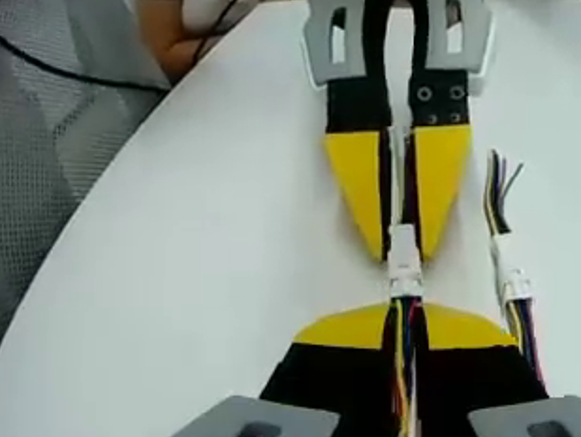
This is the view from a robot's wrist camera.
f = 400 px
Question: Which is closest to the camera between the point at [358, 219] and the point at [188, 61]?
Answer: The point at [358, 219].

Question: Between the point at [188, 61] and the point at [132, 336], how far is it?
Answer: Around 60.6 centimeters.

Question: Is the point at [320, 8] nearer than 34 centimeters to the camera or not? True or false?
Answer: True.

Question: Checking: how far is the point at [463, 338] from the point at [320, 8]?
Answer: Around 13.7 centimeters.

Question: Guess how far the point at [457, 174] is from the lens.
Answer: Around 12.9 centimeters.

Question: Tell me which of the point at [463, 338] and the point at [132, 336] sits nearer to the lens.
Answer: The point at [463, 338].

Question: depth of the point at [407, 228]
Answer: Around 14.4 centimeters.

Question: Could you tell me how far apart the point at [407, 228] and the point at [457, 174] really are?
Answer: Around 2.9 centimeters.

